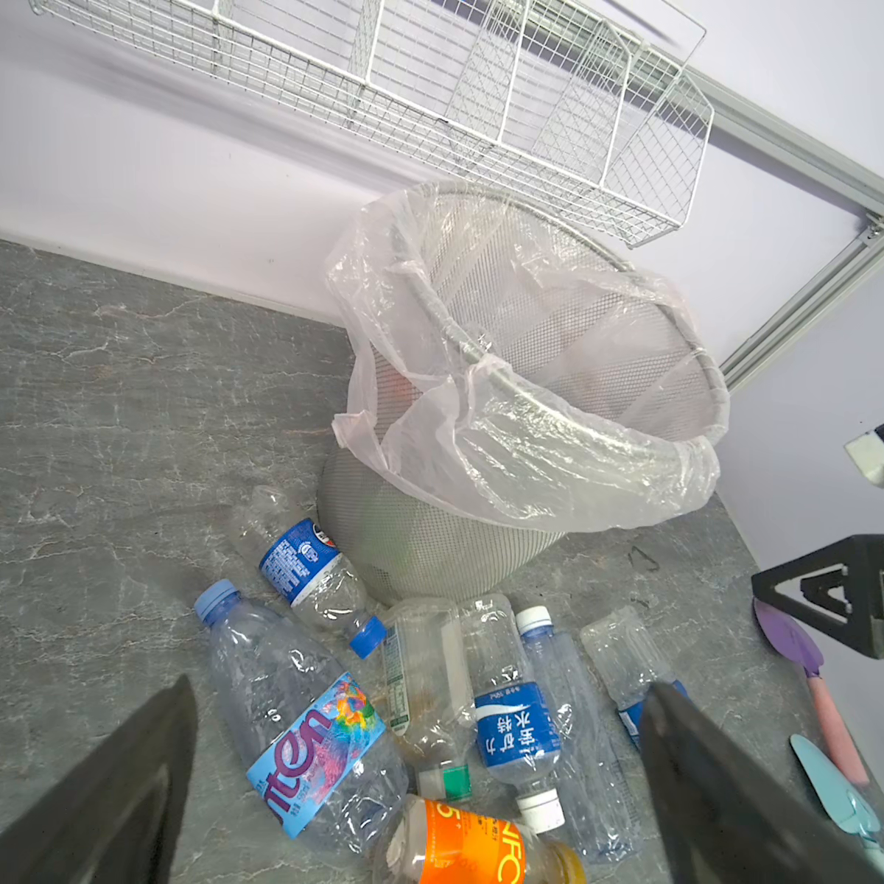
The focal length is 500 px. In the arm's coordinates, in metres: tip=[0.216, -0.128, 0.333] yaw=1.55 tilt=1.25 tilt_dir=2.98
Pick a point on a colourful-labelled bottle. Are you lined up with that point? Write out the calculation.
Colourful-labelled bottle: pixel (314, 741)
Where the gripper would land, going straight down: (196, 872)
Gap right in the picture ~ 0.054 m
Gap up in the picture ~ 0.061 m
Picture right, in the arm's axes = (cos(yaw), sin(yaw)) = (cos(1.55), sin(1.55)) = (0.021, 1.000)
Picture up, in the arm's axes = (-sin(yaw), cos(yaw)) = (-1.000, 0.021)
Move = gap right * picture right + gap up * picture up = 0.054 * (0.021, 1.000) + 0.061 * (-1.000, 0.021) = (-0.060, 0.055) m
New position = tip + move = (0.216, -0.128) + (-0.060, 0.055) = (0.156, -0.073) m
Length of the move = sqrt((-0.060)**2 + 0.055**2) = 0.081 m
Lined up (within 0.02 m)? 0.081 >= 0.02, so no
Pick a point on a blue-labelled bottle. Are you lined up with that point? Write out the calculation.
Blue-labelled bottle: pixel (521, 744)
Where the gripper would land, going straight down: (196, 872)
Gap right in the picture ~ 0.211 m
Gap up in the picture ~ 0.069 m
Picture right, in the arm's axes = (cos(yaw), sin(yaw)) = (cos(1.55), sin(1.55)) = (0.021, 1.000)
Picture up, in the arm's axes = (-sin(yaw), cos(yaw)) = (-1.000, 0.021)
Move = gap right * picture right + gap up * picture up = 0.211 * (0.021, 1.000) + 0.069 * (-1.000, 0.021) = (-0.065, 0.212) m
New position = tip + move = (0.216, -0.128) + (-0.065, 0.212) = (0.151, 0.084) m
Length of the move = sqrt((-0.065)**2 + 0.212**2) = 0.222 m
Lined up (within 0.02 m)? 0.222 >= 0.02, so no
